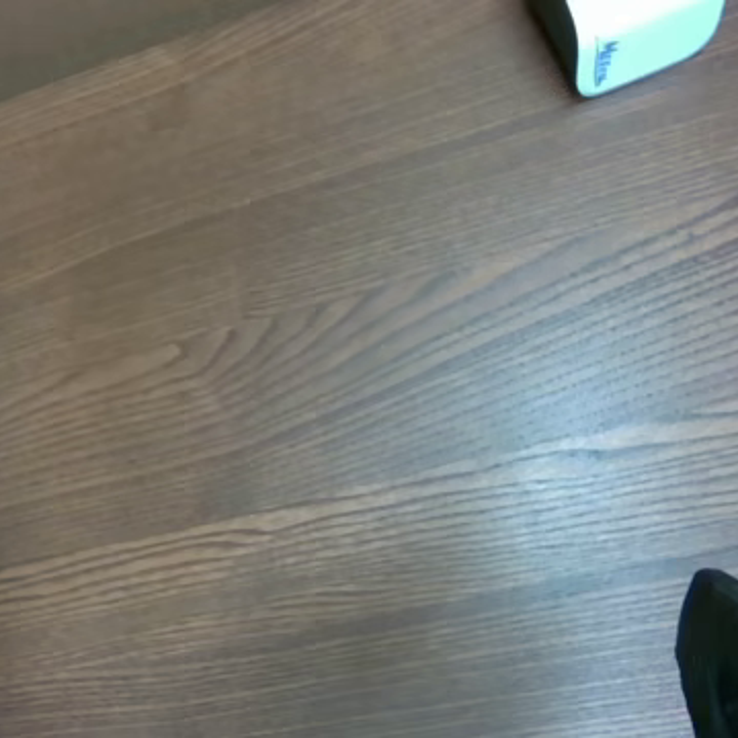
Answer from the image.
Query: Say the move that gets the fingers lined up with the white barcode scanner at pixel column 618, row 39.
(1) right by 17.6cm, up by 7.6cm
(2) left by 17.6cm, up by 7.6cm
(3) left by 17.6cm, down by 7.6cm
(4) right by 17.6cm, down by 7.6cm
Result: (1)
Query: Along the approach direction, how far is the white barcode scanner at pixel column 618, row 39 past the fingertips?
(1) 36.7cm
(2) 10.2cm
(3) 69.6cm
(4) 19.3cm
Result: (1)
